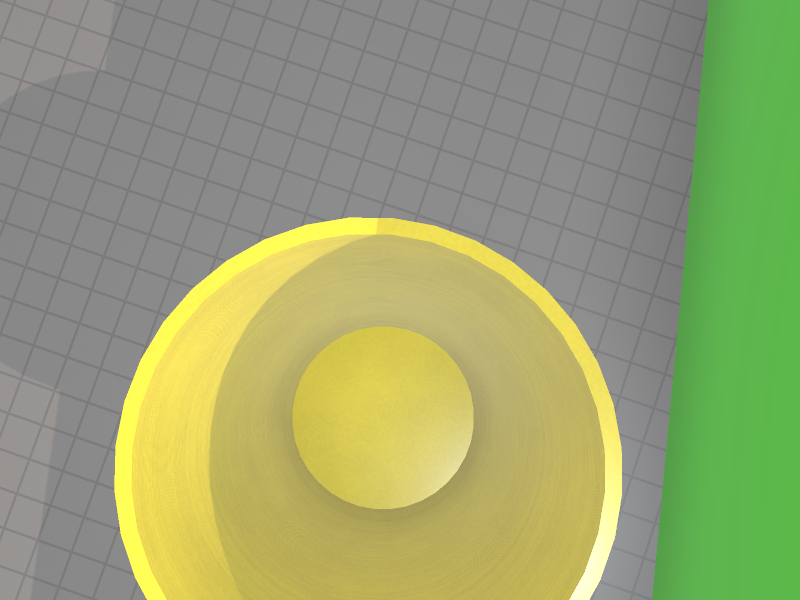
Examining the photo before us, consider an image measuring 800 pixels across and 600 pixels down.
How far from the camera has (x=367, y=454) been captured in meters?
0.250

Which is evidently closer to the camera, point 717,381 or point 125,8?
point 717,381

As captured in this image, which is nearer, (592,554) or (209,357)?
(592,554)

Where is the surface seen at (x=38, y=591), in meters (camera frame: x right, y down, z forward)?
(-0.113, 0.091, 0.252)

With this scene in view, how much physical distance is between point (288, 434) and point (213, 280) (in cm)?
11.0

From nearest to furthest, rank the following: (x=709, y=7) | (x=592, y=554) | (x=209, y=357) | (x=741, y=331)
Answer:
(x=592, y=554)
(x=209, y=357)
(x=741, y=331)
(x=709, y=7)

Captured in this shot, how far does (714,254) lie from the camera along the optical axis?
0.762 feet

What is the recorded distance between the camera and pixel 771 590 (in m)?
0.176

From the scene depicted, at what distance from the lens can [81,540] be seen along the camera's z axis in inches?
9.95

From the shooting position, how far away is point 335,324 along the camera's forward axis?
23.0 cm

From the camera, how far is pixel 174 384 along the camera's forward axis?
0.154m

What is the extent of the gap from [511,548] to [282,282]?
7.6 centimetres

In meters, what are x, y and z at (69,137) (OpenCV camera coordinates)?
(-0.107, -0.053, 0.261)

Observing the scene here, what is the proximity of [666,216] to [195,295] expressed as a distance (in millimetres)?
170

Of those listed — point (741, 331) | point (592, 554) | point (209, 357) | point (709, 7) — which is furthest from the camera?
point (709, 7)

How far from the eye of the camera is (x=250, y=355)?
0.191 m

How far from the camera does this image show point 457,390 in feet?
0.824

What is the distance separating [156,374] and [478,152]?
148 millimetres

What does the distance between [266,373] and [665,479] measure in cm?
13.0

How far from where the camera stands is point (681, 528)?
233mm

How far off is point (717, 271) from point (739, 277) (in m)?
0.016

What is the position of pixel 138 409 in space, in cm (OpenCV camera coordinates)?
(-4.6, 1.9, 14.2)
